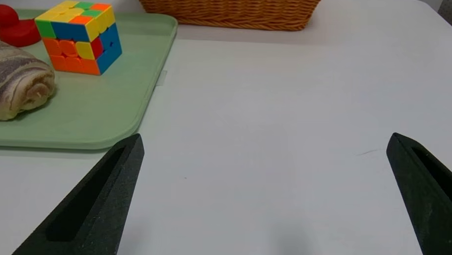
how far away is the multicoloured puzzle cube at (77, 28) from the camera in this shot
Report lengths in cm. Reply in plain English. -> The multicoloured puzzle cube at (77, 28) has a depth from the camera of 30.7 cm.
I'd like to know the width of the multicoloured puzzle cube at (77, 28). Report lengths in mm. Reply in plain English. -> The physical width of the multicoloured puzzle cube at (77, 28) comes out to 75 mm.
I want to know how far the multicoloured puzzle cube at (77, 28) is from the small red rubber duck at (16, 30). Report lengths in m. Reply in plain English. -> The distance of the multicoloured puzzle cube at (77, 28) from the small red rubber duck at (16, 30) is about 0.126 m.
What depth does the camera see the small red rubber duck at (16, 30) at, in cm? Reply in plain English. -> From the lens, the small red rubber duck at (16, 30) is about 37.2 cm away.
